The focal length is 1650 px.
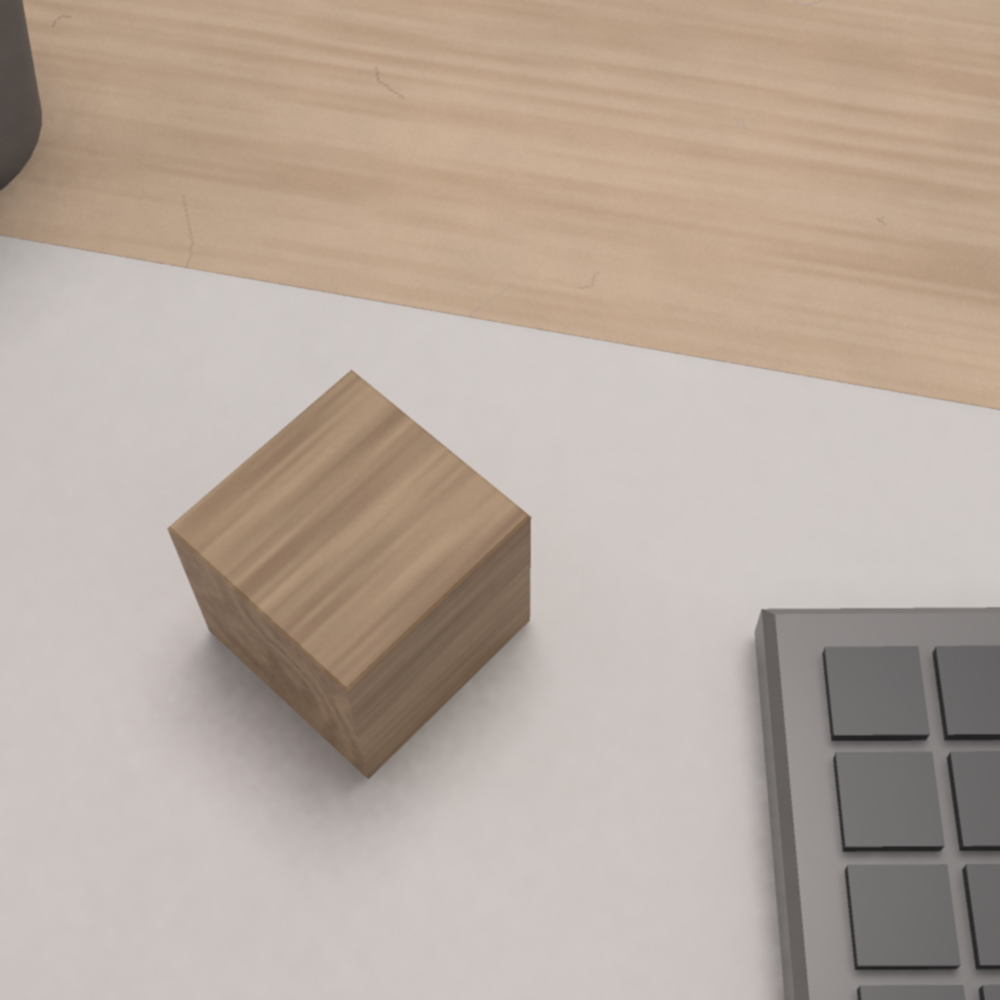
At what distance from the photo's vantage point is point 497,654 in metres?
0.302

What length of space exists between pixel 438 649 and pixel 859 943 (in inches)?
3.22

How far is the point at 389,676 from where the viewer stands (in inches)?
10.41

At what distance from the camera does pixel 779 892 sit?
274 millimetres

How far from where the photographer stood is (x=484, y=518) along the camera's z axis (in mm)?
268

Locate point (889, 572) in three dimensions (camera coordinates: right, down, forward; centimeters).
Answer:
(7.3, 1.4, 30.9)

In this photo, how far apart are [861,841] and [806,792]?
0.012m

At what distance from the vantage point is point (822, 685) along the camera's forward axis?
283mm

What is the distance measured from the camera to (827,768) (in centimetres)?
27.6

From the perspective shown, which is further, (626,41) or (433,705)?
(626,41)

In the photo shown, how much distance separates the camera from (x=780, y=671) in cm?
28.4

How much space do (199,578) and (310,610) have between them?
0.027m

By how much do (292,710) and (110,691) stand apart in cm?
3.3

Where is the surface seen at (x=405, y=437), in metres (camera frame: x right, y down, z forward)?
(-0.016, -0.010, 0.275)

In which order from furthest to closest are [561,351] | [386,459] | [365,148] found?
[365,148], [561,351], [386,459]

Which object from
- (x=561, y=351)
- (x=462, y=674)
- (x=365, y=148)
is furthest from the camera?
(x=365, y=148)

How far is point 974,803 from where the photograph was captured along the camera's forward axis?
270mm

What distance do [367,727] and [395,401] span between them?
8.0cm

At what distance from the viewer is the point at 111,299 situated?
0.340m

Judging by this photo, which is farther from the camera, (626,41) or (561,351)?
(626,41)

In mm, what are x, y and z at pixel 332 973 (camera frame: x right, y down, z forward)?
(-28, 79, 275)

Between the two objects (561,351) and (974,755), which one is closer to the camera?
(974,755)

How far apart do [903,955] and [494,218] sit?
17.2 cm
